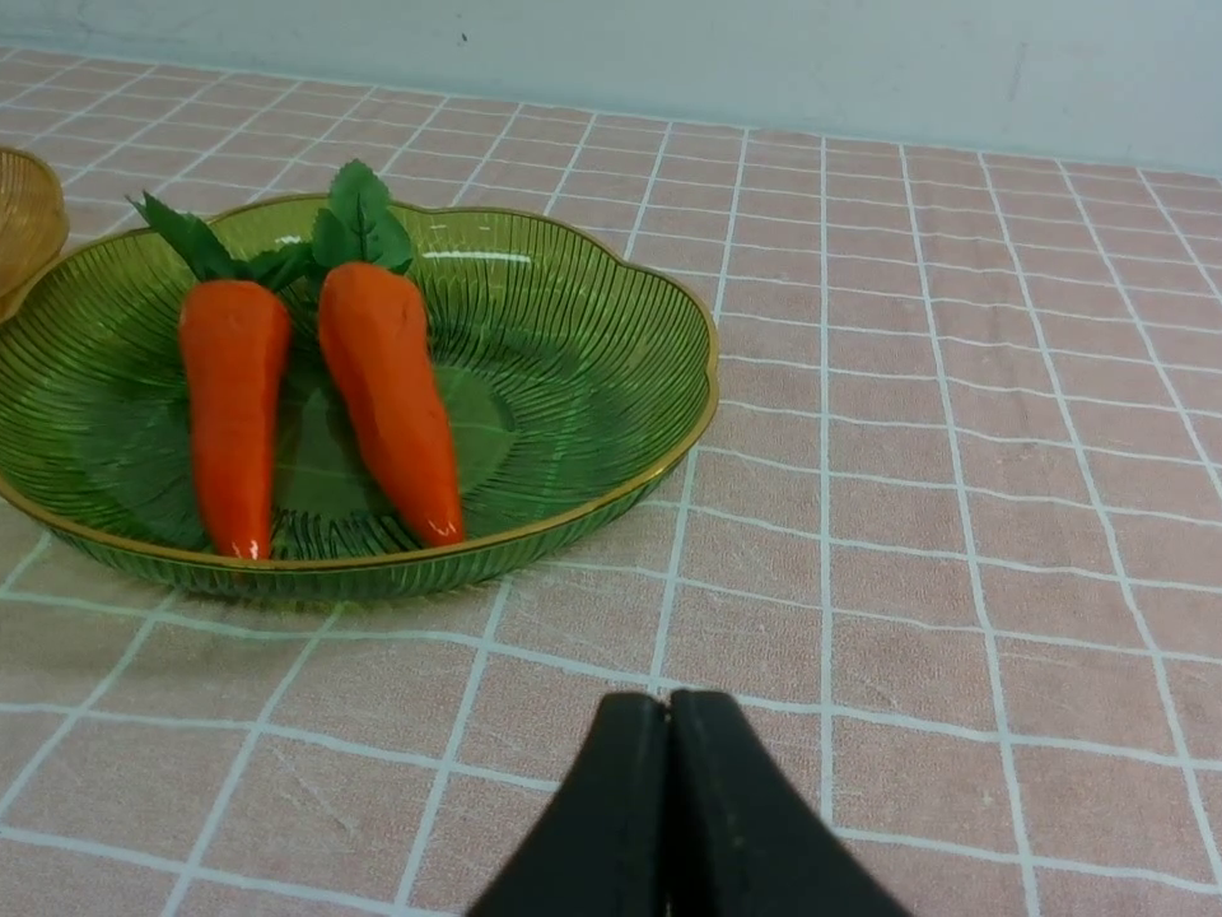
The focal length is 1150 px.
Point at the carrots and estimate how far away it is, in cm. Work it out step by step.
Pixel: (390, 387)
Edge pixels: (328, 368), (426, 347)
Span in the image = √((426 - 328)² + (368 - 347)²) = 100 px
True span ≈ 3.6 cm
Distance from the camera = focal length · true span / span in the image = 1150 · 3.6 / 100 = 41.4 cm
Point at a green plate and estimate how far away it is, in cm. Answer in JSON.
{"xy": [579, 331], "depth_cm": 46.0}
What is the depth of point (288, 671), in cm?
32.1
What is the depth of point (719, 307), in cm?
51.5
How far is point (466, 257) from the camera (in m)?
0.474
